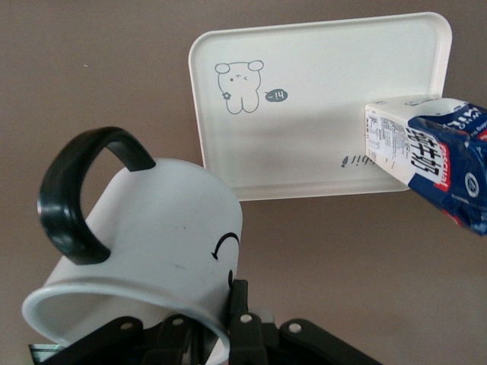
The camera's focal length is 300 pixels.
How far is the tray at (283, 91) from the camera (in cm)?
38.8
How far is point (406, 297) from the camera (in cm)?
49.8
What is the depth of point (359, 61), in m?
0.36
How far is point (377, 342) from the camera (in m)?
0.54
